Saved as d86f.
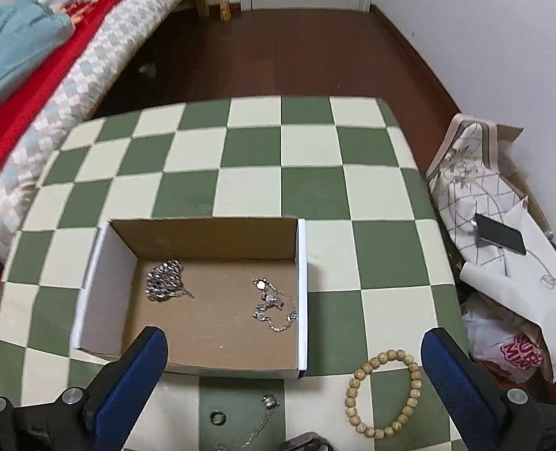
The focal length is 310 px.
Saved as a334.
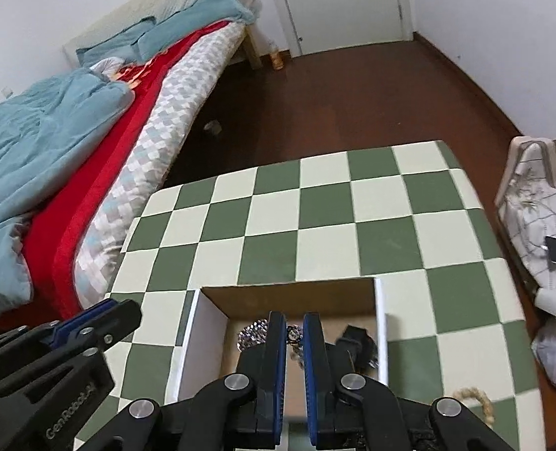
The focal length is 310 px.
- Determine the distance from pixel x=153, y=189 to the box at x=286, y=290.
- about 19.6 inches
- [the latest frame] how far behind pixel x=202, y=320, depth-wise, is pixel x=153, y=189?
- about 14.5 inches
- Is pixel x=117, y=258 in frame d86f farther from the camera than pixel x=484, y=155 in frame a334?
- no
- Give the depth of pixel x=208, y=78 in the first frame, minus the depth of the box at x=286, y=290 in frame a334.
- 39.9 inches
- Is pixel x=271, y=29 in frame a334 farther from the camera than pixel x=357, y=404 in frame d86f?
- yes
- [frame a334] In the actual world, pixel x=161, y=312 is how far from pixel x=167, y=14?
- about 85.0 inches
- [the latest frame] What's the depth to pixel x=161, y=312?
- about 15.2 inches
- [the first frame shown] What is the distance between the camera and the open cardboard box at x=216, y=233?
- about 10.5 inches
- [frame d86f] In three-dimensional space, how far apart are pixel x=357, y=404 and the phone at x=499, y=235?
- about 22.8 inches
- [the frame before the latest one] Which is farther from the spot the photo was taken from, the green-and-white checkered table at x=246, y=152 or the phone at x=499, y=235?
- the phone
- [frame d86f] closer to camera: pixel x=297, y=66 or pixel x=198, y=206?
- pixel x=198, y=206
